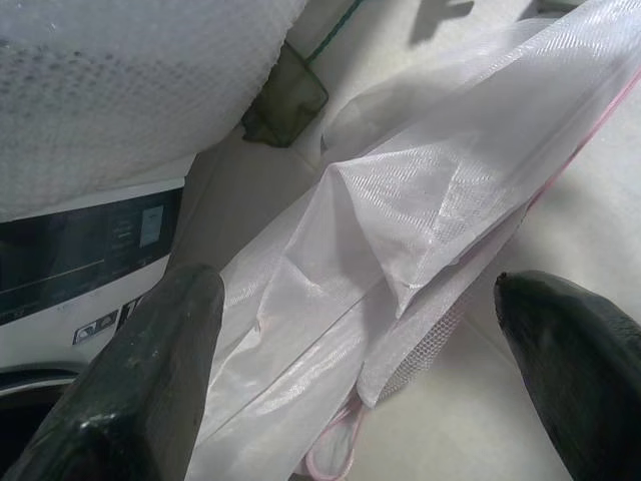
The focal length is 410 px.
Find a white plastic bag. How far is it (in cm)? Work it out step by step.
Location: (359, 271)
Endpoints: (325, 172), (472, 282)
Size in the image = √((472 - 325)² + (282 - 172)²) = 184 px
Physical size ≈ 15.0 cm
Depth = focal length × physical size / size in the image = 410 × 15.0 / 184 = 33.4 cm
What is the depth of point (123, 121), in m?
0.23
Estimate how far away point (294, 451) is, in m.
0.40
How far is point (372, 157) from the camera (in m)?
0.28
